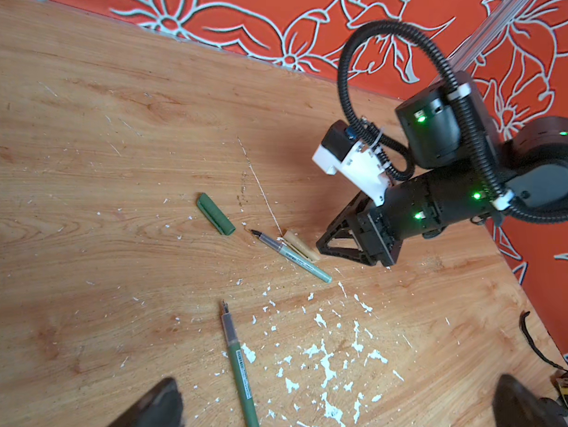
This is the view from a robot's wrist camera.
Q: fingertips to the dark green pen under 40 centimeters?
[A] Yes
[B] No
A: A
